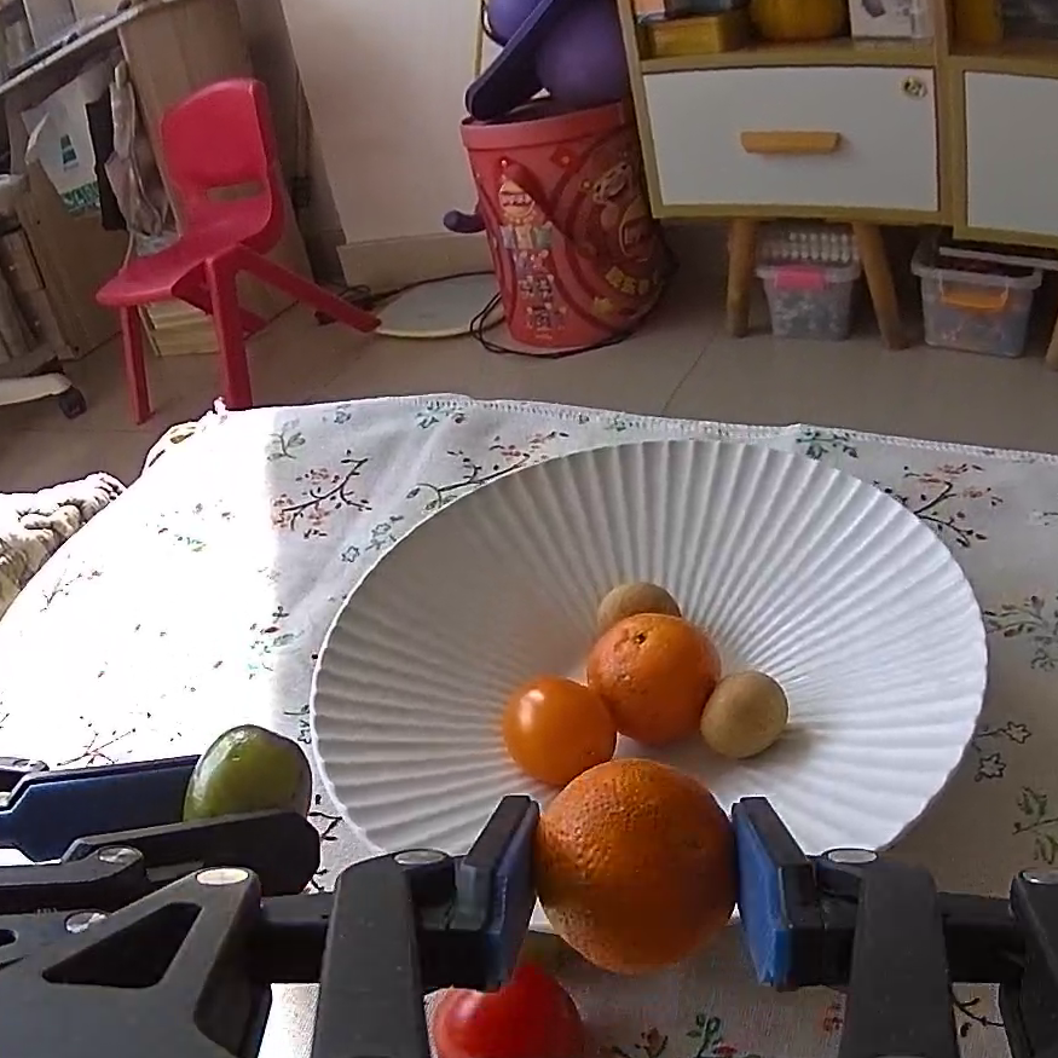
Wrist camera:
How far off is the white plate seen at (811, 576) from whoever took this picture? (in centimeters)
Answer:
31 cm.
For the red tomato seen at (530, 1023) and the small brown fruit seen at (745, 717), whose distance to the camera is larger?
Answer:
The small brown fruit.
Can the hand, opened 5 cm, get around the small brown fruit seen at (745, 717)? Reply YES or NO.
Answer:
YES.
how far is the small brown fruit seen at (745, 717) from the white plate seen at (811, 576) in real life
(in centimeters)
Answer:
7 cm.
